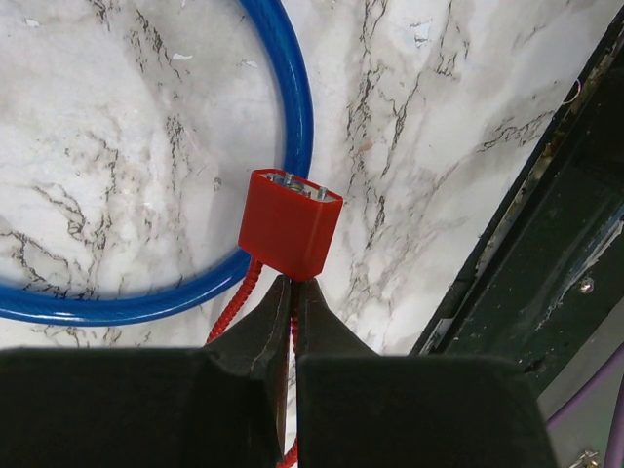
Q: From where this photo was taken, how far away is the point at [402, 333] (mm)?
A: approx. 247 mm
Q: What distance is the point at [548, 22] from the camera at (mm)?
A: approx. 164 mm
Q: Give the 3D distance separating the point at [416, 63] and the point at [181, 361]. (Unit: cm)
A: approx. 16.1 cm
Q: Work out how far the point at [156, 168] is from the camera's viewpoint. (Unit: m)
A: approx. 0.157 m
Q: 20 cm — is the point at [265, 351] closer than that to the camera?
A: yep
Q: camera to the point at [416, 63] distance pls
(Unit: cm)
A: approx. 16.0 cm
